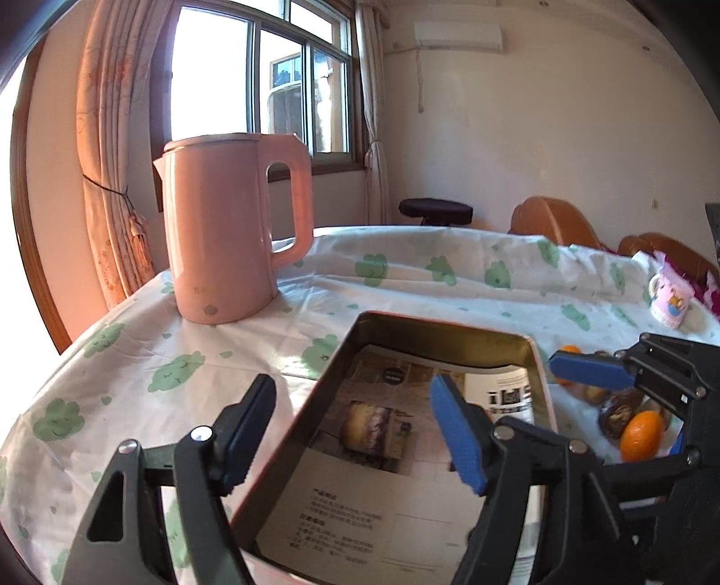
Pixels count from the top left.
Q1. How much greater is the camera distance to the surface at x=310, y=103 than to the surface at x=232, y=438? Use metres. A rough figure will do. Return JSON.
A1. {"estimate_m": 1.3}

Q2. Say how far the surface at x=335, y=211 is from the surface at x=161, y=192. Use metres. A rough figure will do. Return JSON.
A2. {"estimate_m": 1.3}

Q3. how far away is the surface at x=402, y=112 from the surface at x=232, y=438
Use metres. A rough figure will do. Return JSON.
A3. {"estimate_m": 2.7}

Q4. What depth would a depth sensor at the camera report for the surface at x=402, y=112? Use metres. A rough figure will do. Return JSON.
A4. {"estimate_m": 2.0}

Q5. Please tell me the depth of the surface at x=161, y=192 as seen from the camera. Use metres. A rough figure will do. Return JSON.
A5. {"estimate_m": 0.7}

